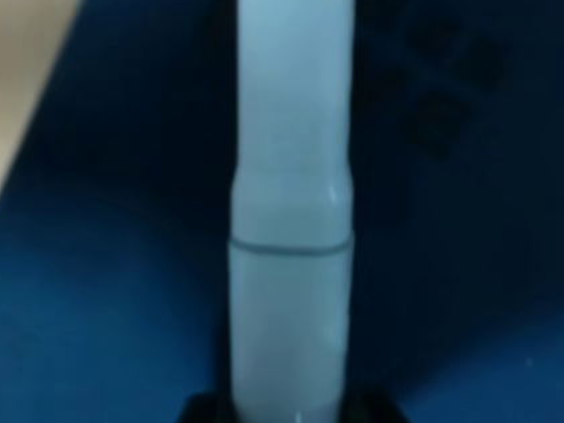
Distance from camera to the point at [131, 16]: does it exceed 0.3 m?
No
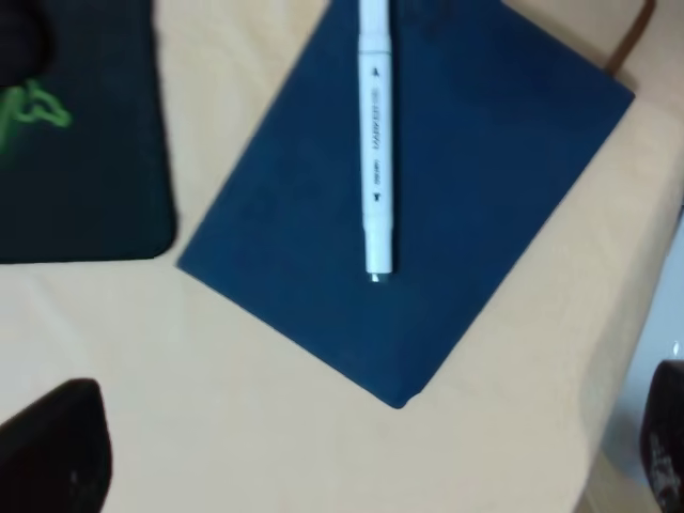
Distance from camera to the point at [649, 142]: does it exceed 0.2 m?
Yes
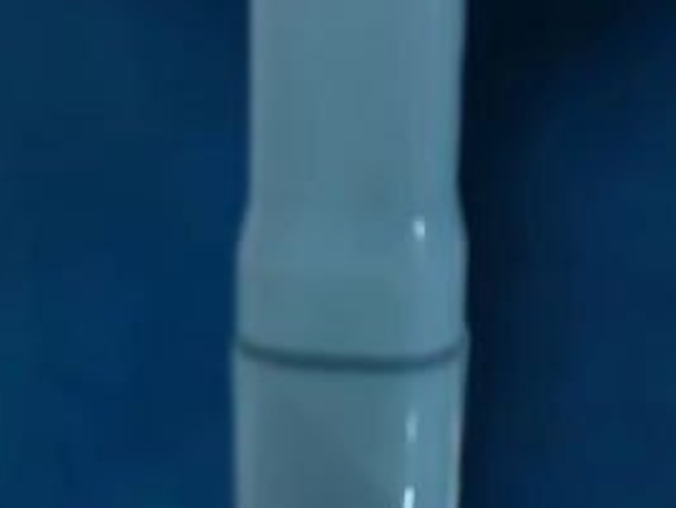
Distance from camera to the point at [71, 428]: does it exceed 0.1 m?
Yes
